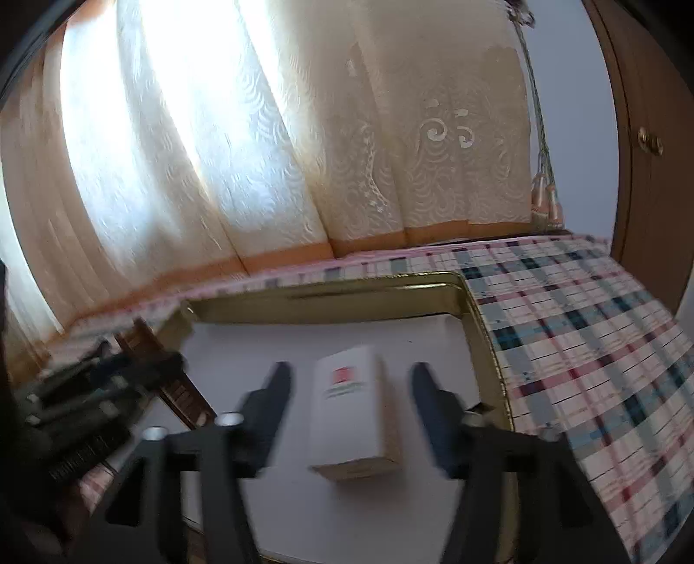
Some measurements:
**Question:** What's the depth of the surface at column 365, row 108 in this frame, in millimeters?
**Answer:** Its depth is about 254 millimeters.

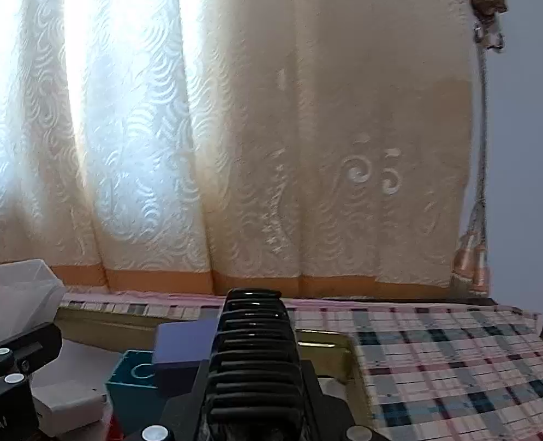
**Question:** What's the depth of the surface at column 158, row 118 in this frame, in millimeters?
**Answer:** Its depth is about 330 millimeters.

